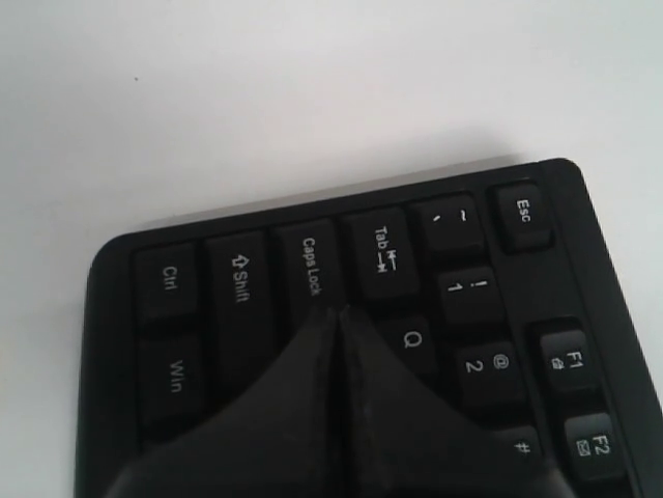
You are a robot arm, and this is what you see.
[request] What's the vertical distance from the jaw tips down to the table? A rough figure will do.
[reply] 25 millimetres
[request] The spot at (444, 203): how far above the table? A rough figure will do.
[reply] 19 millimetres
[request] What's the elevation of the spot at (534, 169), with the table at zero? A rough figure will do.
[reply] 17 millimetres
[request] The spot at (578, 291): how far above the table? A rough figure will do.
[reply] 18 millimetres
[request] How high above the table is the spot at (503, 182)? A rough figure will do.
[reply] 17 millimetres
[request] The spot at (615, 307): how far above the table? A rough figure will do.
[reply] 18 millimetres
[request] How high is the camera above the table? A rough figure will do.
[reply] 149 millimetres
